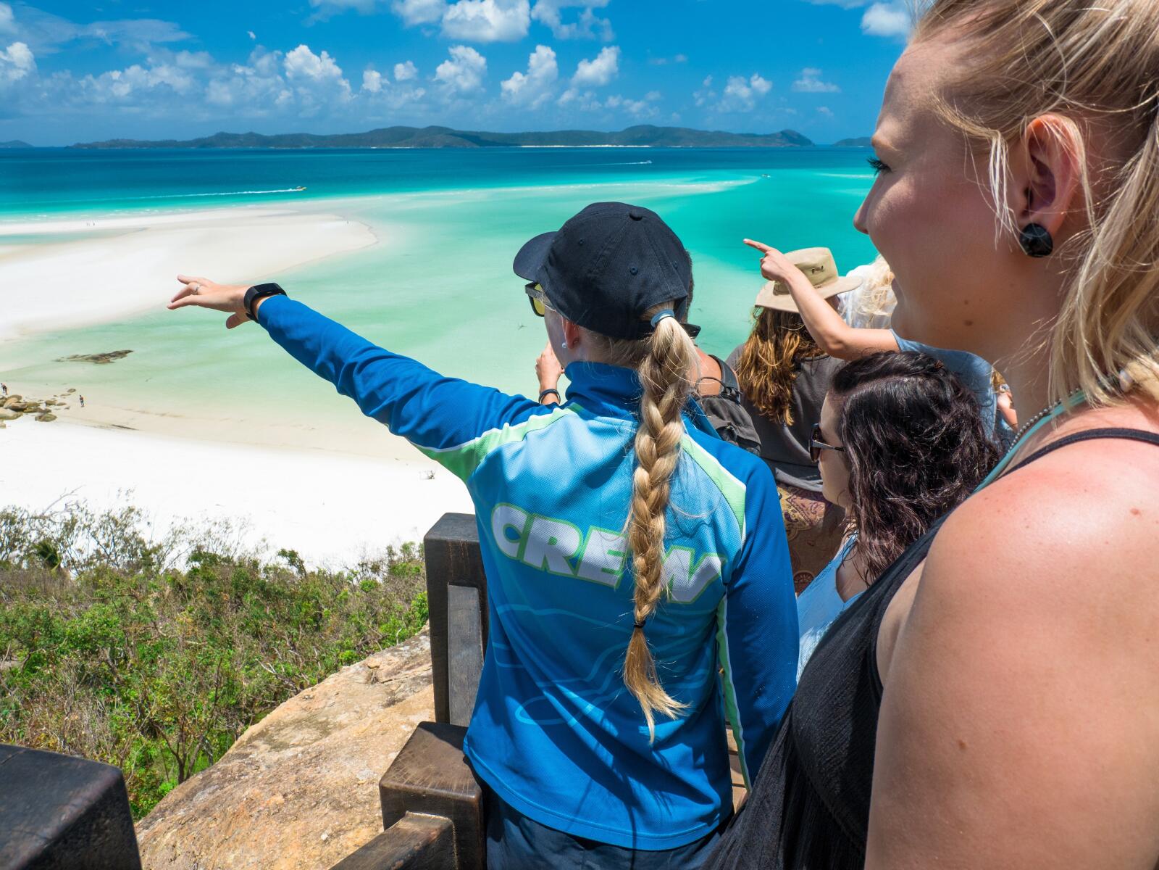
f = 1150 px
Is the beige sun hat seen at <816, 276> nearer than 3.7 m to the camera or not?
yes
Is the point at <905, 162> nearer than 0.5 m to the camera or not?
no
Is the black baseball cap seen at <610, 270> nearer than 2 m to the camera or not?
yes
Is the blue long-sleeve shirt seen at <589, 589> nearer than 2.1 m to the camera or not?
yes
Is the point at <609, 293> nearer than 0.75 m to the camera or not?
no
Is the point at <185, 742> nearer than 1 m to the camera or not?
no
